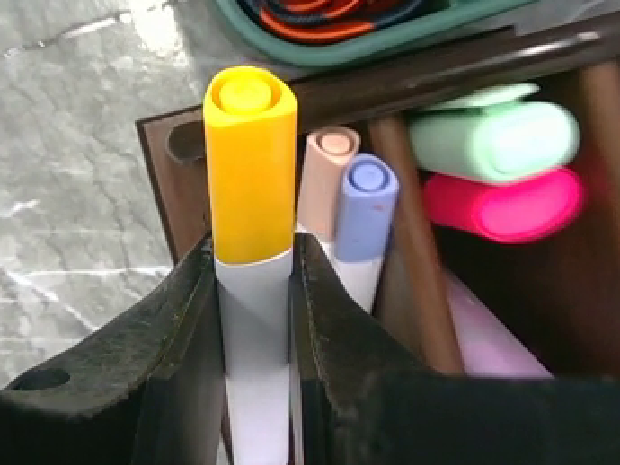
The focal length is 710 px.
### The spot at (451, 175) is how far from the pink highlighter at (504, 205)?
0.013 m

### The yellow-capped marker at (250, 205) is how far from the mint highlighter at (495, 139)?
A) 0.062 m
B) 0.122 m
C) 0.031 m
A

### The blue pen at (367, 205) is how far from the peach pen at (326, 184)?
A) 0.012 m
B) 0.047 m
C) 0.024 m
A

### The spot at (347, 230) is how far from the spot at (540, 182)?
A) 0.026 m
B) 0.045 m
B

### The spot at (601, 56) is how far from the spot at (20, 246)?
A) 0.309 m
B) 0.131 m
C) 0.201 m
C

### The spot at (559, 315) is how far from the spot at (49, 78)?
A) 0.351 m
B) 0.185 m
B

